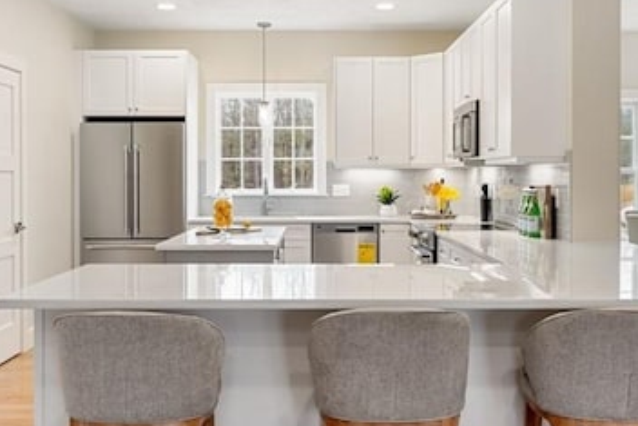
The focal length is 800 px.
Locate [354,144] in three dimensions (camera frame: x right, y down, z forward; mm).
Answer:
(321, -622, 7185)

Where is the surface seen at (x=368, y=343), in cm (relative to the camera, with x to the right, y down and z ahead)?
(14, 36, 220)

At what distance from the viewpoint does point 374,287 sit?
2.58m

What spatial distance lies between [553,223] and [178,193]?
10.6 ft

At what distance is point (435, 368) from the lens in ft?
7.27

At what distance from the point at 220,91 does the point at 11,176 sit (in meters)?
2.40

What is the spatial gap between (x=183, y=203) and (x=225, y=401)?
4125mm

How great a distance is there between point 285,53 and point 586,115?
3648mm

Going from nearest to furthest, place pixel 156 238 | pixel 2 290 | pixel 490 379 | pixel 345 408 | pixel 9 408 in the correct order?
pixel 345 408 → pixel 490 379 → pixel 9 408 → pixel 2 290 → pixel 156 238

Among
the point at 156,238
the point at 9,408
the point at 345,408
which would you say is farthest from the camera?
the point at 156,238

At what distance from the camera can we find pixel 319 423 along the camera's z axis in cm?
269

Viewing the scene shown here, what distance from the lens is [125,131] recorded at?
6.68 meters

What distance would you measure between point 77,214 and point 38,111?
103cm

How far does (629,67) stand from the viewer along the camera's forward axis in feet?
24.1

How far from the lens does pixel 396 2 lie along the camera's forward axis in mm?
6095

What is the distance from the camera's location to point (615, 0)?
432 centimetres

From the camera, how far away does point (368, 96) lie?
23.4 feet

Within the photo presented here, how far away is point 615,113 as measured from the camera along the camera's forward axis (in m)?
4.32

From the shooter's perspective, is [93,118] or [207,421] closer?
[207,421]

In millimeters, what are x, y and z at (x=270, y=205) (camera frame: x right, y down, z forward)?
(-449, -70, 7523)

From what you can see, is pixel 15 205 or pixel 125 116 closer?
pixel 15 205

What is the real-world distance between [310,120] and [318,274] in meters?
4.70

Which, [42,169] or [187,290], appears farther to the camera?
[42,169]
